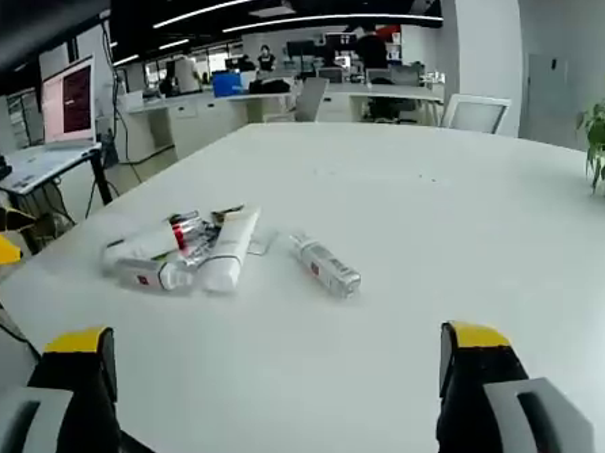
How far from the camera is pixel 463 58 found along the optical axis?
2.05 m

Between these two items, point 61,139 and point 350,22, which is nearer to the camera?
point 61,139

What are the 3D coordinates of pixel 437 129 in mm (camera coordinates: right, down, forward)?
(549, -374, 1012)

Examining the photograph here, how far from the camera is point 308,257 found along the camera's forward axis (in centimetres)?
35.5

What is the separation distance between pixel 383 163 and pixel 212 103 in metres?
2.40

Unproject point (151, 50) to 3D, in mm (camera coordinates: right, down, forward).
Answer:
(-3068, -3593, 4475)

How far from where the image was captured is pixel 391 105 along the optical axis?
326.0cm

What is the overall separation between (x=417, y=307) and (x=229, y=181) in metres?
0.50

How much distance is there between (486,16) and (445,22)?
551mm

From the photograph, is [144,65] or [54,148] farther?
[144,65]

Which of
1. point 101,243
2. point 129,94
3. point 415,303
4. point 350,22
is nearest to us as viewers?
point 415,303

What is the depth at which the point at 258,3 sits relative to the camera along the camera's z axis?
465.2 centimetres

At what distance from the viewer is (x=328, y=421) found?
0.20 metres

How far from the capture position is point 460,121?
109.3cm

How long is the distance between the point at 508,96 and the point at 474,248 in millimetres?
2832

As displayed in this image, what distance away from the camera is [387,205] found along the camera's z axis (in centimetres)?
50.0

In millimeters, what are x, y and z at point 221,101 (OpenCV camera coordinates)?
(-777, -1221, 2525)

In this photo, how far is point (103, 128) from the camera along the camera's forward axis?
3.06m

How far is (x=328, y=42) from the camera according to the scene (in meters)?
4.52

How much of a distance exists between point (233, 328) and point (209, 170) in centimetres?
54.1

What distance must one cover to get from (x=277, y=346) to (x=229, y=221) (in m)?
0.24

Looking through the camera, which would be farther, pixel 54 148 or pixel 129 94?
pixel 129 94

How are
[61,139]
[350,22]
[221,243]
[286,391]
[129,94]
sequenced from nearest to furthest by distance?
1. [286,391]
2. [221,243]
3. [61,139]
4. [129,94]
5. [350,22]
